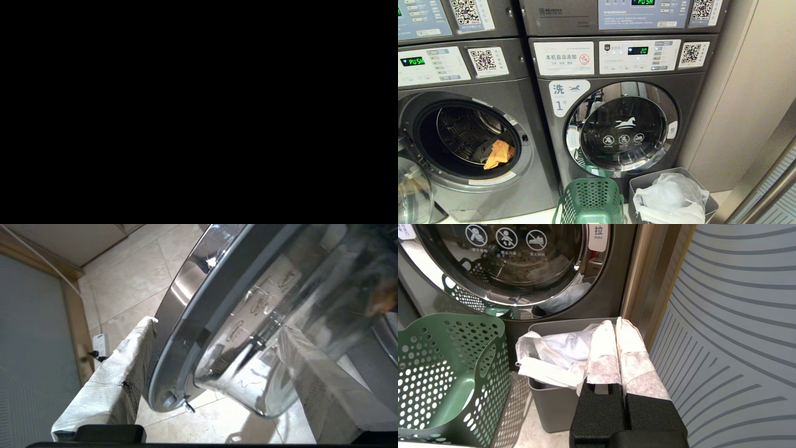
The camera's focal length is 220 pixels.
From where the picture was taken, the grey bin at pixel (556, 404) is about 0.60 metres away.
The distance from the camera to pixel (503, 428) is 0.75 metres.
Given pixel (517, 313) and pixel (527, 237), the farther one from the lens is pixel (517, 313).
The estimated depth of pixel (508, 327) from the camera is 0.78 metres.
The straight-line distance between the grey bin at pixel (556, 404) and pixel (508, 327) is 0.35 metres.
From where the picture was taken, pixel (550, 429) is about 0.72 metres away.
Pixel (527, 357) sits 0.59 metres from the camera.
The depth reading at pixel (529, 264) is 0.60 metres.
